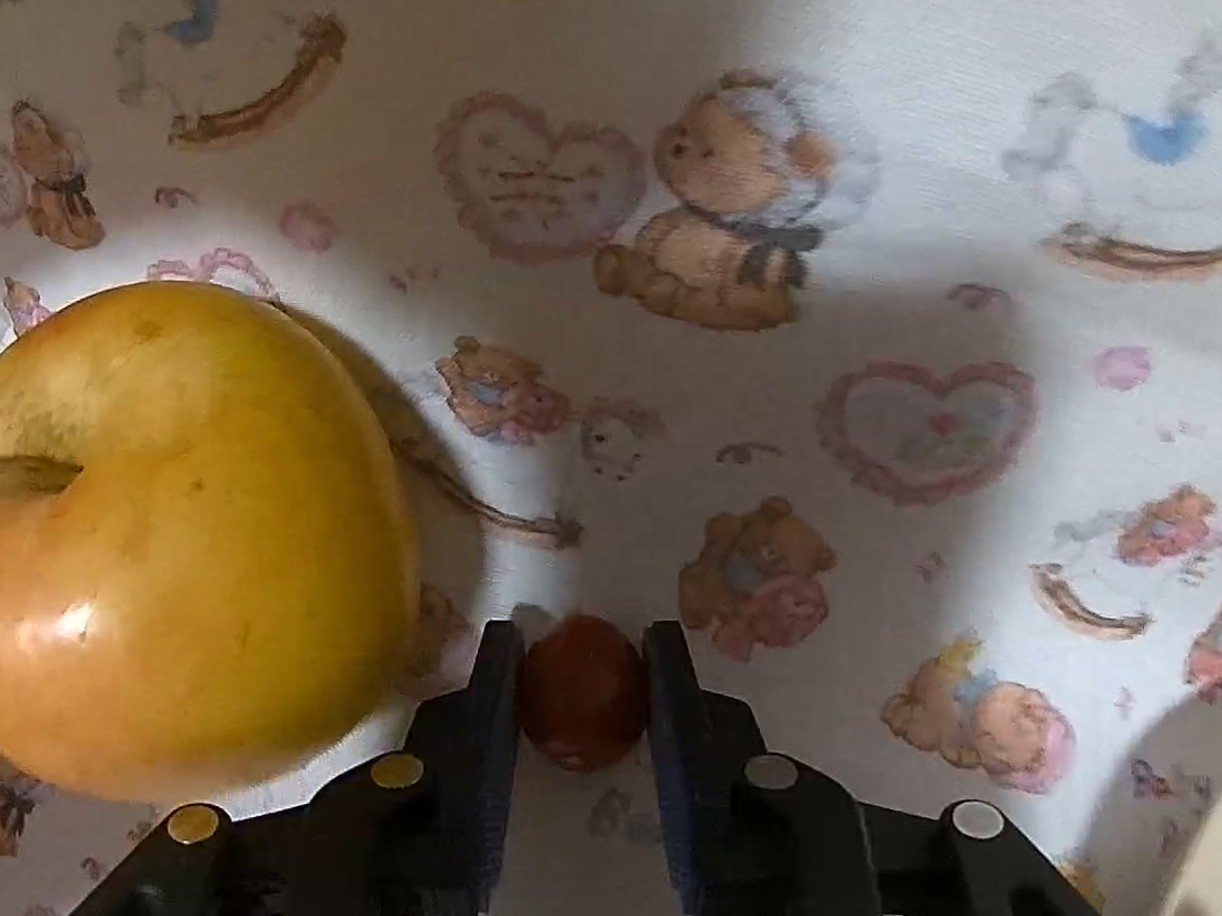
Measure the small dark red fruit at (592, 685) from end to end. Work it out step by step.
True span ≈ 2.3 cm
Opposite edges: (534, 745), (632, 646)
Span in pixels = √((632 - 534)² + (745 - 646)²) = 139 px
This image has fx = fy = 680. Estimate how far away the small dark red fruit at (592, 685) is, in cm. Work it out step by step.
Distance = focal length · true span / span in pixels = 680 · 2.3 / 139 = 11.3 cm
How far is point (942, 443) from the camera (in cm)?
10.1
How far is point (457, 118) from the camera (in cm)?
8.1
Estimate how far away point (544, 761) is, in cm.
12.0
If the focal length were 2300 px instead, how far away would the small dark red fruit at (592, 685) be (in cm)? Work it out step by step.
Distance = focal length · true span / span in pixels = 2300 · 2.3 / 139 = 38.1 cm
